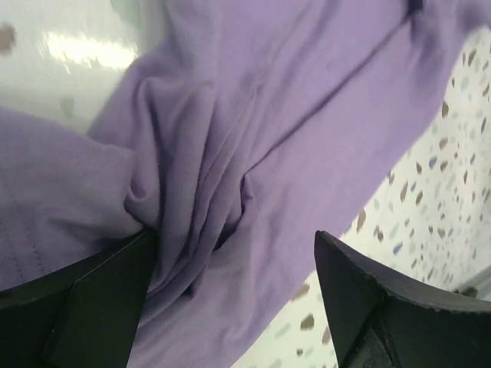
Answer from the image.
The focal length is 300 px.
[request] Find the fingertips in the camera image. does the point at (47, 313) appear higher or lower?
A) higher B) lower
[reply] B)
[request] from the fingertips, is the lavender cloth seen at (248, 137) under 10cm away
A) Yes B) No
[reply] A)
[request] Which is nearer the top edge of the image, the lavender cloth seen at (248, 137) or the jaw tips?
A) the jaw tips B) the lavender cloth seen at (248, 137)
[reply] B)
